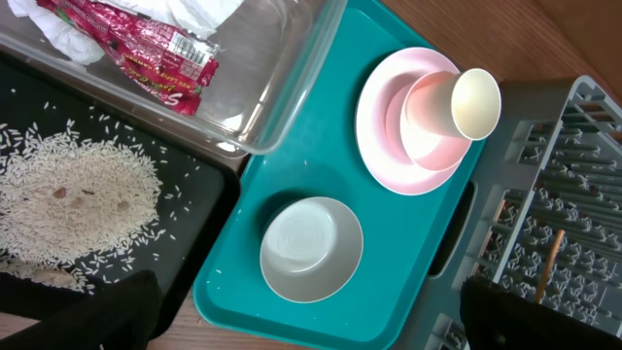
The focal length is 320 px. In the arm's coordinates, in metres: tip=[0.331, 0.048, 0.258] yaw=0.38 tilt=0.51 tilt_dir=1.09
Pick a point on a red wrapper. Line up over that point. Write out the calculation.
Red wrapper: at (167, 61)
Where the gripper would land: (213, 176)
Error right in the picture ≈ -0.040 m
Error up in the picture ≈ 0.104 m
Picture right, in the arm's axes = (cos(yaw), sin(yaw)) = (cos(0.38), sin(0.38)) = (0.929, 0.371)
Picture up, in the arm's axes = (-sin(yaw), cos(yaw)) = (-0.371, 0.929)
Move = error right × picture right + error up × picture up = -0.040 × (0.929, 0.371) + 0.104 × (-0.371, 0.929) = (-0.076, 0.082) m
Goal = tip + move = (0.331, 0.048) + (-0.076, 0.082) = (0.255, 0.130) m
Length of the move = √((-0.076)² + 0.082²) = 0.112 m
Already lined up (within 0.02 m)? 0.112 ≥ 0.02, so no
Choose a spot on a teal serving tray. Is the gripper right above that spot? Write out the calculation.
Teal serving tray: at (316, 166)
Where the gripper would land: (213, 176)
Error right in the picture ≈ 0.118 m
Error up in the picture ≈ 0.008 m
Picture right, in the arm's axes = (cos(yaw), sin(yaw)) = (cos(0.38), sin(0.38)) = (0.929, 0.371)
Picture up, in the arm's axes = (-sin(yaw), cos(yaw)) = (-0.371, 0.929)
Move = error right × picture right + error up × picture up = 0.118 × (0.929, 0.371) + 0.008 × (-0.371, 0.929) = (0.107, 0.051) m
Goal = tip + move = (0.331, 0.048) + (0.107, 0.051) = (0.438, 0.099) m
Length of the move = √(0.107² + 0.051²) = 0.119 m
Lined up (within 0.02 m)? 0.119 ≥ 0.02, so no
